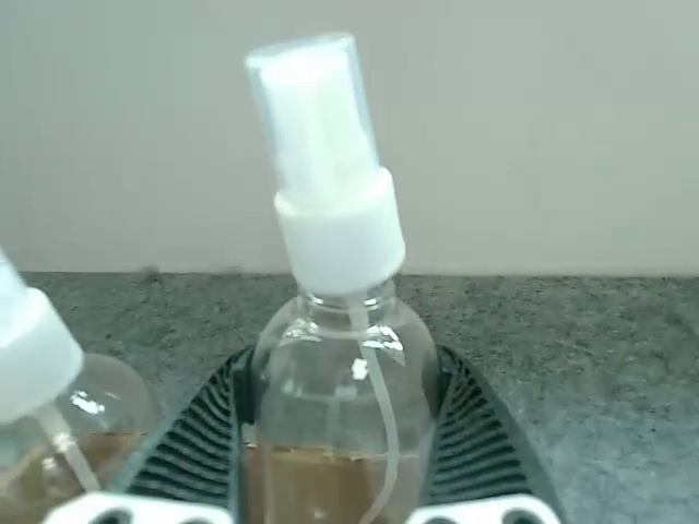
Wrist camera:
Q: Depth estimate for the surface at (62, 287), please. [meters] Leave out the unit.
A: 0.343
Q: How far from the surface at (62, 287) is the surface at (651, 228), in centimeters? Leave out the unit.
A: 37.3
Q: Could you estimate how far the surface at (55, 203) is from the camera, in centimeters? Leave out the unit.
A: 32.9
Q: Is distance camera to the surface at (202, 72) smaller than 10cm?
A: No
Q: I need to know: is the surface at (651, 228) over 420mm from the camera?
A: No
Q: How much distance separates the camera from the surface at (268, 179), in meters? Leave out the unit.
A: 0.291
